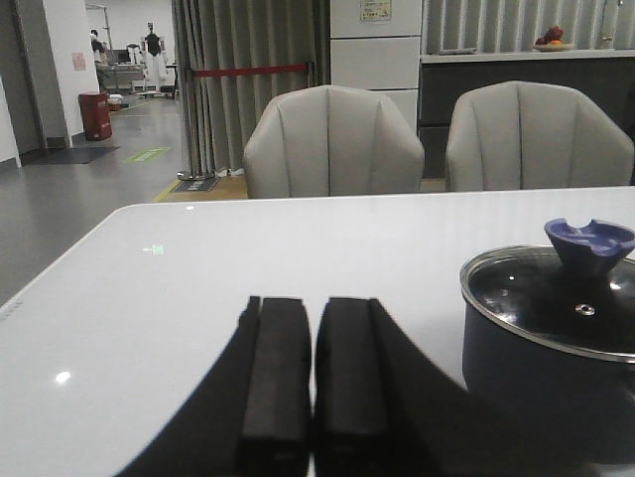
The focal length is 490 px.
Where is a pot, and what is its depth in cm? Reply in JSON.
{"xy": [550, 343], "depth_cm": 30.2}
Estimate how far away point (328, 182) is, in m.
1.38
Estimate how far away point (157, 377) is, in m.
0.43
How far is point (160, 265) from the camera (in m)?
0.65
